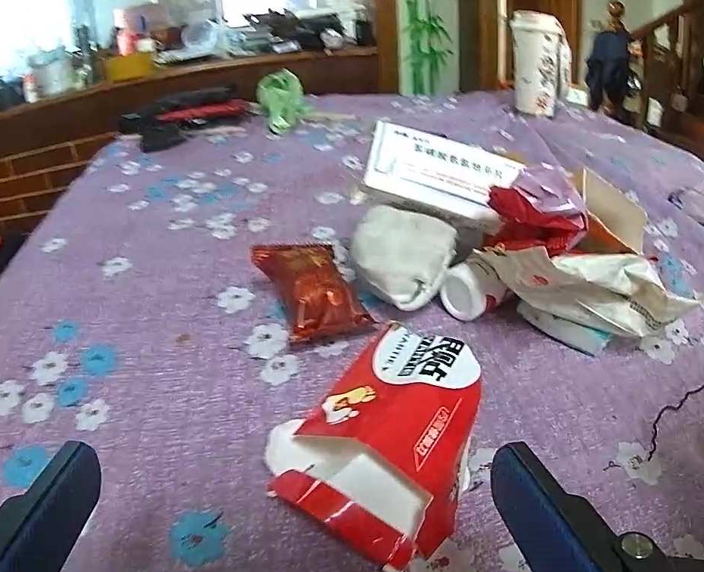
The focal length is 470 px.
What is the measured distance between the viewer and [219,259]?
32.0cm

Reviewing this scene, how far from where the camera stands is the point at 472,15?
98.9cm

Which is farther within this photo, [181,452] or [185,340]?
[185,340]

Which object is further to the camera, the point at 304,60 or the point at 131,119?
the point at 304,60

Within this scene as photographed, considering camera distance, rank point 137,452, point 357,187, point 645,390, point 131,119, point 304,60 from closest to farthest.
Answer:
1. point 137,452
2. point 645,390
3. point 357,187
4. point 131,119
5. point 304,60

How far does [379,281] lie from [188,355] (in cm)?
10.9

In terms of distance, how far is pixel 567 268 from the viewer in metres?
0.20

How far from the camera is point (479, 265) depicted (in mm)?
250

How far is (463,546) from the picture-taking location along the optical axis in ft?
0.47

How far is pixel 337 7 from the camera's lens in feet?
3.14

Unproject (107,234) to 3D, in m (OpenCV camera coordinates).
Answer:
(-0.211, -0.048, 0.363)

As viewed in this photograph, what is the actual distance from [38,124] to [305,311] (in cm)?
98.2

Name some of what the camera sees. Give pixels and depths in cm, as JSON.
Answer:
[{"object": "torn red-and-white paper packet", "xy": [385, 442], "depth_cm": 15.1}]

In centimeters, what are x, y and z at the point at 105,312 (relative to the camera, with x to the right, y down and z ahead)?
(-15.6, 1.5, 26.7)

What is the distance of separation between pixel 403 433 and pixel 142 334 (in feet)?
0.55

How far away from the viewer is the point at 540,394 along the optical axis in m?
0.21

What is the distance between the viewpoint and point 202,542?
5.72 inches

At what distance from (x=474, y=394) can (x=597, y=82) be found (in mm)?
3119
